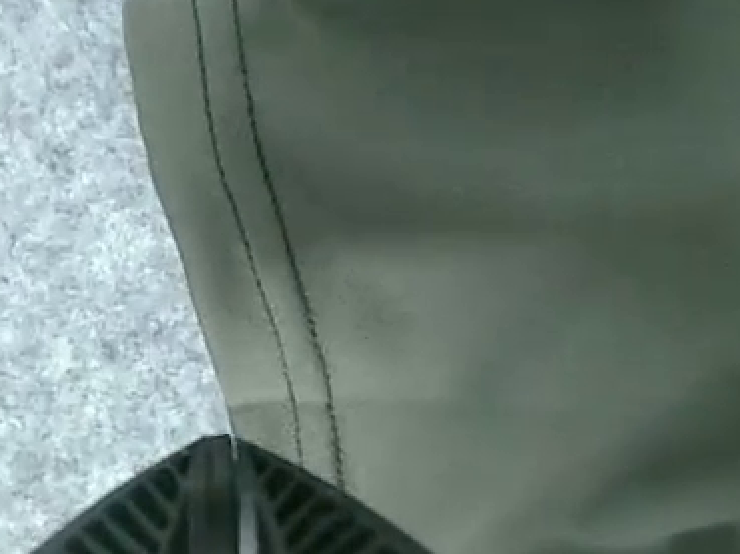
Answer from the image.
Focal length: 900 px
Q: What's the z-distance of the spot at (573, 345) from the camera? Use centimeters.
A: around 18 cm
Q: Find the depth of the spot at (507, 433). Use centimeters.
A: around 18 cm
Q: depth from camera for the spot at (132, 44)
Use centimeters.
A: around 16 cm
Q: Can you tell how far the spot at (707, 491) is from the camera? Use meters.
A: around 0.18 m
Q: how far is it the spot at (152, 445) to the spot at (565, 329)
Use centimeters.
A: around 9 cm
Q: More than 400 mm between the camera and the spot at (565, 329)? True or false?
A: false
